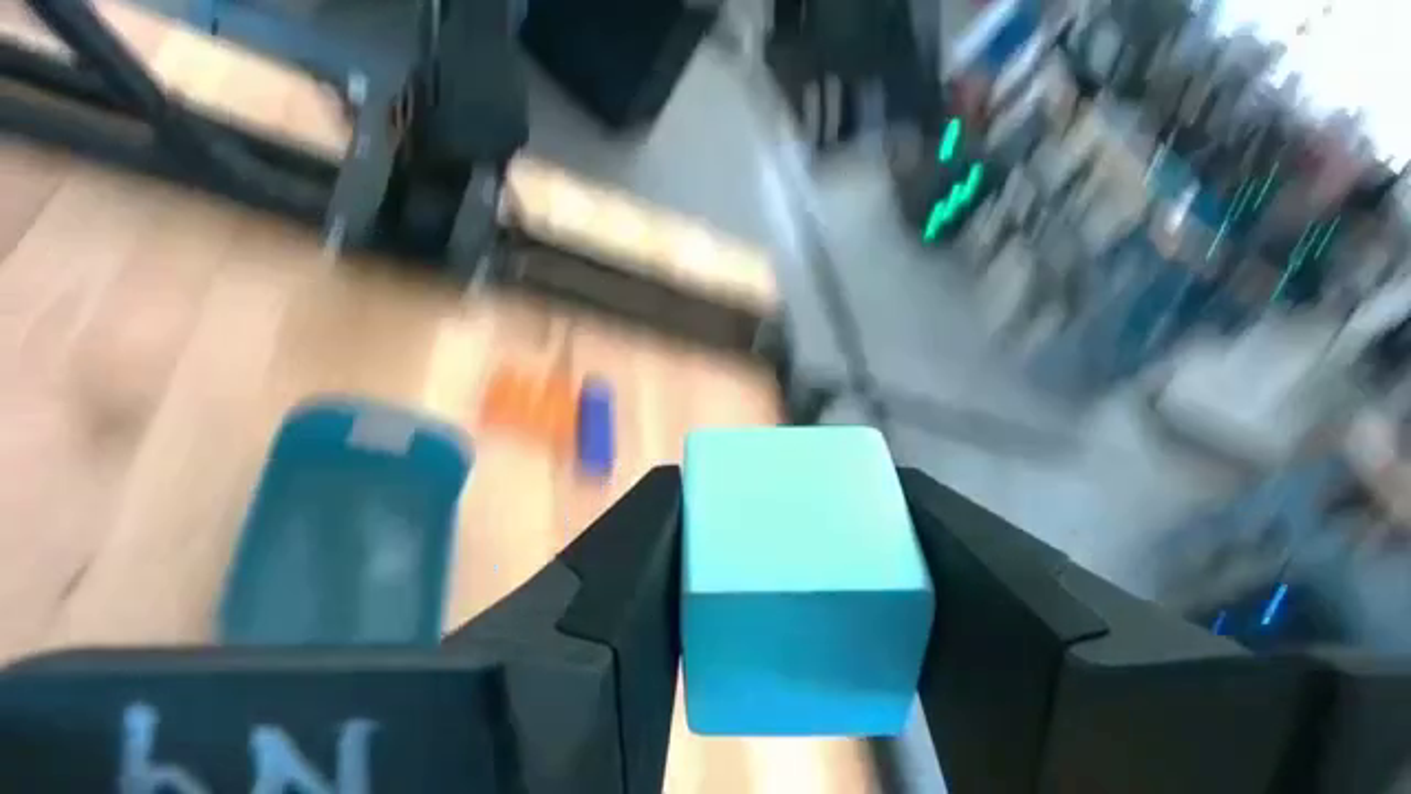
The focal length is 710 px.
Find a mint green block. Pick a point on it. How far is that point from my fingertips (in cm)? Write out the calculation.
Where the fingertips would meet: at (771, 510), depth ≈ 10.9 cm
Mint green block: at (799, 578), depth ≈ 8.4 cm
Forward = object depth − fingertip depth = 8.4 − 10.9 = -2.5 cm
Right of the fingertips ≈ 0.1 cm
Down from the fingertips ≈ 0.4 cm
Straight-line distance = √(forward² + right² + down²) = √((-2.5)² + 0.1² + 0.4²) = 2.5 cm
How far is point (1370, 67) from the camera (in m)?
3.35
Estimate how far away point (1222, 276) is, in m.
3.36
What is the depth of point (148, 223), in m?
0.46
